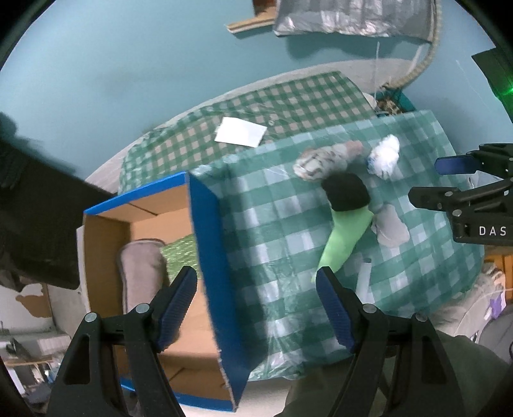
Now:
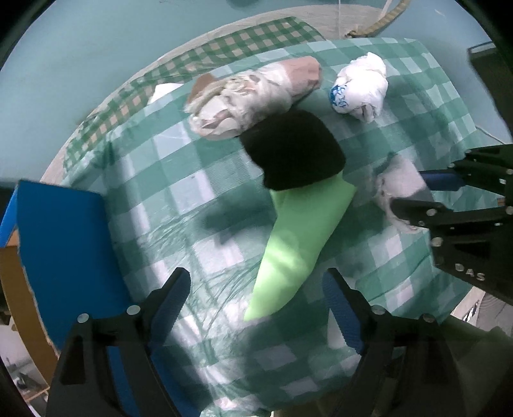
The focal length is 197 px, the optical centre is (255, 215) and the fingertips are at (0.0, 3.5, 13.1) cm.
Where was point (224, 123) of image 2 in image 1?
[317, 174]
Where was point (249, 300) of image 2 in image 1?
[314, 272]
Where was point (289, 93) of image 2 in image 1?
[347, 162]
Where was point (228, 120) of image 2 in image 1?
[319, 173]
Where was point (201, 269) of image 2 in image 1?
[288, 250]
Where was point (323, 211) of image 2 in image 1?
[356, 226]
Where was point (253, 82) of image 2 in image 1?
[332, 155]
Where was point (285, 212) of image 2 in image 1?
[339, 223]
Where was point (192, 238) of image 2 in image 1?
[286, 232]
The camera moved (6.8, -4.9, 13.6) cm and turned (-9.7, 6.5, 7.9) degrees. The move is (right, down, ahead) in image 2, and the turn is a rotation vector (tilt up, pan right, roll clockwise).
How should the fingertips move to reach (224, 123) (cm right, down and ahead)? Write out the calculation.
In image 1: (317, 174)
Lens distortion: too large to triangulate
Depth ~ 12.4 cm
Right of the camera ~ -2.2 cm
Down from the camera ~ -6.4 cm
Offset = (right, down, depth) - fingertips = (-2.2, -6.4, 12.4) - (0.0, 3.5, 13.1) = (-2.2, -9.9, -0.7) cm
Would closing now pinch that exact spot? no
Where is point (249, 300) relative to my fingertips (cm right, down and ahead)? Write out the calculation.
In image 1: (314, 272)
Lens distortion: small
Without the rotation = (314, 272) rotated by (9.7, -6.5, -7.9) degrees = (294, 230)
Disparity in y = 230 - 300 = -70 px
Pixels from centre = 230 - 215 = 15 px
Depth = (focal length * move down - pixels from centre * move ahead) / disparity = (197 * (-4.9) - 15 * 13.6) / (-70) = (-965.3 - 204) / (-70) = -1169.3 / (-70) = 16.7 cm
Right of the camera ~ -0.5 cm
Down from the camera ~ 7.7 cm
Offset = (right, down, depth) - fingertips = (-0.5, 7.7, 16.7) - (0.0, 3.5, 13.1) = (-0.5, 4.2, 3.6) cm
Would closing now pinch that exact spot? no
